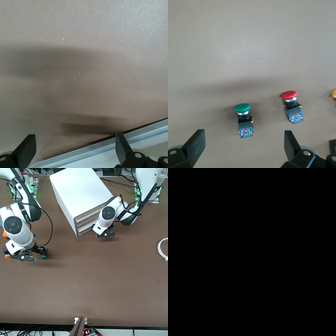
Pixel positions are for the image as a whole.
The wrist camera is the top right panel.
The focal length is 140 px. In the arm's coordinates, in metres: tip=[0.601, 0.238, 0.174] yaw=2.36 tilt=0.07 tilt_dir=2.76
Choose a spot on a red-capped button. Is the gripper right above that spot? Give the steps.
Red-capped button: pixel (292, 106)
Where the gripper would land: (245, 101)
Error right in the picture: about 0.117 m
Error up in the picture: about -0.011 m
Picture right, in the arm's axes = (cos(yaw), sin(yaw)) = (cos(2.36), sin(2.36)) = (-0.710, 0.704)
Picture up, in the arm's axes = (-sin(yaw), cos(yaw)) = (-0.704, -0.710)
Move = error right * picture right + error up * picture up = 0.117 * (-0.710, 0.704) + (-0.011) * (-0.704, -0.710) = (-0.075, 0.090) m
Target = tip + move = (0.601, 0.238) + (-0.075, 0.090) = (0.526, 0.328) m
Distance to move = sqrt((-0.075)^2 + 0.090^2) = 0.117 m
Lined up (within 0.02 m)? 0.117 >= 0.02, so no
